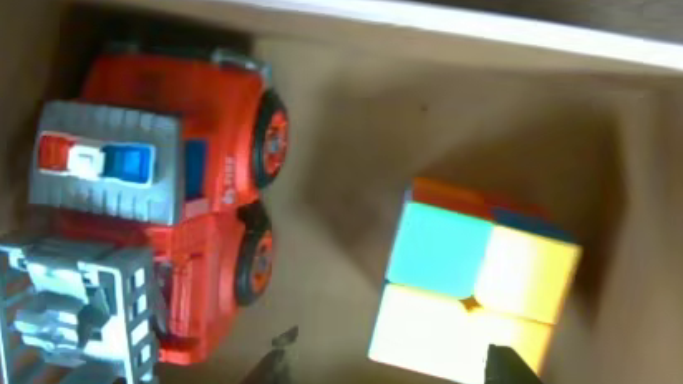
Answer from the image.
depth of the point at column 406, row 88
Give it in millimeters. ~196mm
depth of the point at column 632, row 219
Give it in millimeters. ~179mm
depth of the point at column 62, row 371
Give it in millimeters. ~151mm
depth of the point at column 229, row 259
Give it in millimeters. ~179mm
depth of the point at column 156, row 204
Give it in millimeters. ~146mm
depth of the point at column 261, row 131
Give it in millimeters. ~177mm
